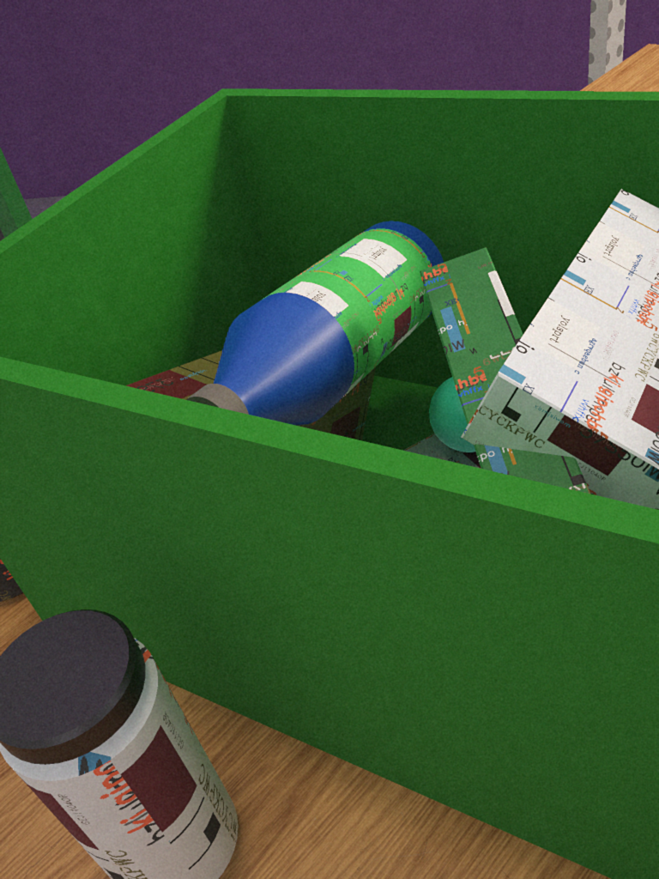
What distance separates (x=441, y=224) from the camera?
518 mm

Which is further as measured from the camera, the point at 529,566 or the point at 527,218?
the point at 527,218

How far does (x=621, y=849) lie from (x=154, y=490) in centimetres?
23.7

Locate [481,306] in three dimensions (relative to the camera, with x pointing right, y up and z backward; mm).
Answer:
(69, 60, -364)

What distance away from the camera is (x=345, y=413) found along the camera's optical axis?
0.54 metres

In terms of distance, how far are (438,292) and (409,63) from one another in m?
2.69

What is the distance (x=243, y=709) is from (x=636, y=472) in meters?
0.25

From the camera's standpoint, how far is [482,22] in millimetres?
2640

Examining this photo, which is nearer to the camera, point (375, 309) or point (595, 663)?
point (595, 663)

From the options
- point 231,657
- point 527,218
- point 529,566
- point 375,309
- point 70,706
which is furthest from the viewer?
point 527,218

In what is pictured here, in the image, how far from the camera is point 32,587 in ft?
1.54

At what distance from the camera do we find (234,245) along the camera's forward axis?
0.57m

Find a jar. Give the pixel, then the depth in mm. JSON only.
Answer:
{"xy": [112, 750], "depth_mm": 288}

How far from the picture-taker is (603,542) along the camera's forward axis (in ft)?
0.71

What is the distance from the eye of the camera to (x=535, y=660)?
0.27 meters

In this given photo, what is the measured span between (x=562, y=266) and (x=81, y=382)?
315 mm

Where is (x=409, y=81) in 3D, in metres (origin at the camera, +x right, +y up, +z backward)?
(0.278, 1.243, -2.808)

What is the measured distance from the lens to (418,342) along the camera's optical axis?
1.948 feet
